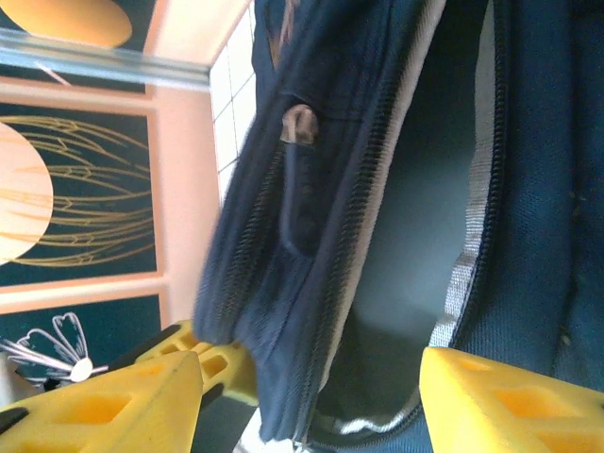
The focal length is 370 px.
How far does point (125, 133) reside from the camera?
706 mm

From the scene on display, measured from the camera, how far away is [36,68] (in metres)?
0.642

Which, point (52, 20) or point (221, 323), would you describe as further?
point (52, 20)

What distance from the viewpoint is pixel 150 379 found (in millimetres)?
74

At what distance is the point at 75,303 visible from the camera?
636 millimetres

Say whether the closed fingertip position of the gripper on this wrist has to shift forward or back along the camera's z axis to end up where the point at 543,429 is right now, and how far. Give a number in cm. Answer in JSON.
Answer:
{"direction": "back", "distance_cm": 3.6}

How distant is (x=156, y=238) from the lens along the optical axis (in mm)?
710

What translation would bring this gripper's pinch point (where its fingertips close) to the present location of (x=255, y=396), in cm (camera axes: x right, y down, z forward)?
(-2.4, 4.6, 8.6)

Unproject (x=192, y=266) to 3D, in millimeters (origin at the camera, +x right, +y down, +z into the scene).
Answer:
(-214, 71, 733)

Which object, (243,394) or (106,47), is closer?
(243,394)

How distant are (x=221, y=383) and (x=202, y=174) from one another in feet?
2.110

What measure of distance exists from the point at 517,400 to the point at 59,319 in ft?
2.365

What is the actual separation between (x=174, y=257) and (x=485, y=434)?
715 mm

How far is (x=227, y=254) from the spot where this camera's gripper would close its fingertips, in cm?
4.1

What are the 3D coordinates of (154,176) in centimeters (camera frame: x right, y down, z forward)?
(-28.7, -10.6, 72.2)

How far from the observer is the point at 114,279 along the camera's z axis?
0.670m

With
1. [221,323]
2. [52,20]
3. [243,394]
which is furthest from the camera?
[52,20]

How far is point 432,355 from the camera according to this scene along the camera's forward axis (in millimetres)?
85

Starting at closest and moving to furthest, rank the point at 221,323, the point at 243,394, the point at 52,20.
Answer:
1. the point at 221,323
2. the point at 243,394
3. the point at 52,20

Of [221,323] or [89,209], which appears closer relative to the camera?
[221,323]

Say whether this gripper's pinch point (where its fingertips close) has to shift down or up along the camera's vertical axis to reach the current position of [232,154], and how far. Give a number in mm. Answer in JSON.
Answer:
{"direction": "up", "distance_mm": 164}

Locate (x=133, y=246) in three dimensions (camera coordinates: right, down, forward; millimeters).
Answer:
(-313, 30, 691)

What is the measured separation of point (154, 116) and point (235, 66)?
232 mm

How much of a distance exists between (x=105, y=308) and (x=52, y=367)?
11.9 cm

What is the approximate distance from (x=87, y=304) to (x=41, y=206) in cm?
18.4

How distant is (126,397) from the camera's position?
0.069 m

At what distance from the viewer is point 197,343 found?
191 millimetres
